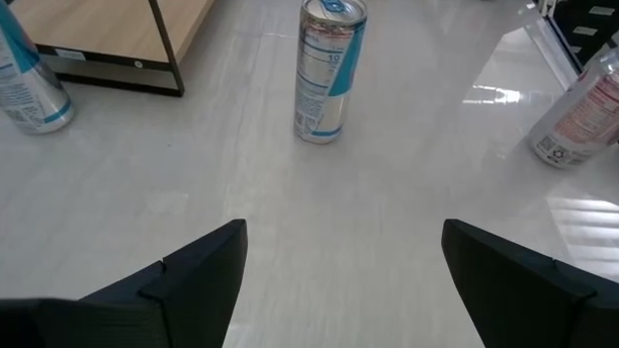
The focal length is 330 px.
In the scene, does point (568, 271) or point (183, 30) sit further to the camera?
point (183, 30)

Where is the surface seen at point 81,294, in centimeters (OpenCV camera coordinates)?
(-17.2, 9.1, 24.7)

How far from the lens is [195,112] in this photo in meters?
0.365

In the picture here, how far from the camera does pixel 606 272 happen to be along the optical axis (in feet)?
0.989

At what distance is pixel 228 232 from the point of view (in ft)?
0.310

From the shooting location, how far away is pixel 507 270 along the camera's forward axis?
2.94 inches

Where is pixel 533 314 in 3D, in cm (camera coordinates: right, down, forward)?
(4.7, 3.0, 6.7)

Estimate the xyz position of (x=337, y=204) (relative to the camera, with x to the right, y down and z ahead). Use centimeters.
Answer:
(2.7, 3.0, 31.6)

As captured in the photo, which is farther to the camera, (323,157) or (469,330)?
(323,157)

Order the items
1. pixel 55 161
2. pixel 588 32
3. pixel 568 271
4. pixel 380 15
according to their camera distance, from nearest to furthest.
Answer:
pixel 568 271 → pixel 55 161 → pixel 380 15 → pixel 588 32

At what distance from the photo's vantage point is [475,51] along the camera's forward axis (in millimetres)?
505

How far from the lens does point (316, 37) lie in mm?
258

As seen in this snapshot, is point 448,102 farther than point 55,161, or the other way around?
point 448,102

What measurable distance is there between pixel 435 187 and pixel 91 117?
0.369 metres

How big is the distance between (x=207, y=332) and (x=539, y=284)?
0.074 meters

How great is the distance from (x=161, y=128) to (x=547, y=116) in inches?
17.13

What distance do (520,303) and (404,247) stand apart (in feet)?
0.766

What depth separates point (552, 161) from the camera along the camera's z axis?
1.214 ft

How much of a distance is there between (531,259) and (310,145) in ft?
0.957

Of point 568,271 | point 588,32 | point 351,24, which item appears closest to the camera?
point 568,271

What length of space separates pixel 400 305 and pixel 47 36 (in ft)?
1.406

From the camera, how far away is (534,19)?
59.0cm

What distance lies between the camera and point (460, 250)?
94 mm
